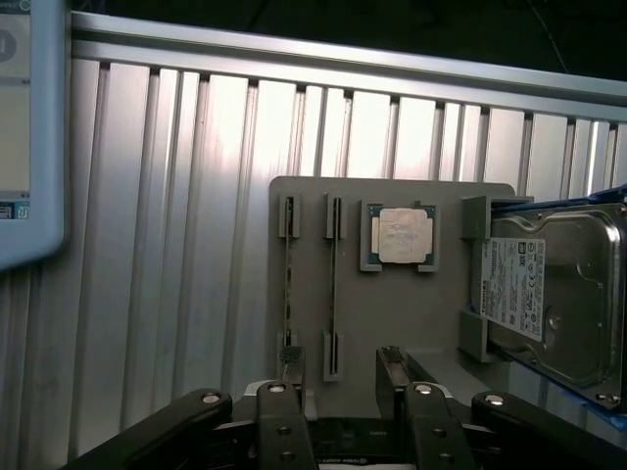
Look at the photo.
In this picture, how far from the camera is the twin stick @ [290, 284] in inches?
Approx. 12.3 inches
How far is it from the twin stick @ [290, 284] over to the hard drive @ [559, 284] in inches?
Approx. 7.3 inches
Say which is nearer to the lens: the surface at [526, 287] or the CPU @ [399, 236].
The surface at [526, 287]
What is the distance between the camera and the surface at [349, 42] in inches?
Approx. 43.1 inches
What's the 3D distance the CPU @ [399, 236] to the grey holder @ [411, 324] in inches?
Approx. 3.0 inches
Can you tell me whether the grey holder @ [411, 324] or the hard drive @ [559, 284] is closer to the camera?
The hard drive
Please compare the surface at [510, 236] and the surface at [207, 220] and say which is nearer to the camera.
The surface at [510, 236]
